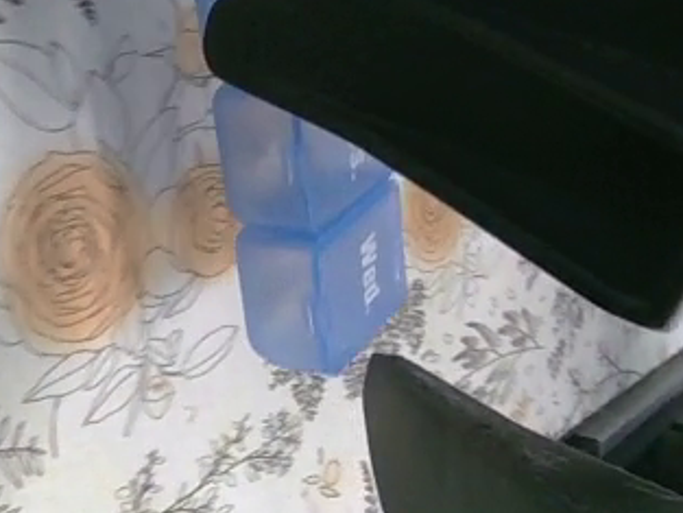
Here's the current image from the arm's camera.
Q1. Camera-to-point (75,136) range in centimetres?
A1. 17.7

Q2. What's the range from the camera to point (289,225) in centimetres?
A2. 17.1

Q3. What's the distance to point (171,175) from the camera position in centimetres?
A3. 20.2

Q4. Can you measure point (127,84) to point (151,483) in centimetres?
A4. 8.7

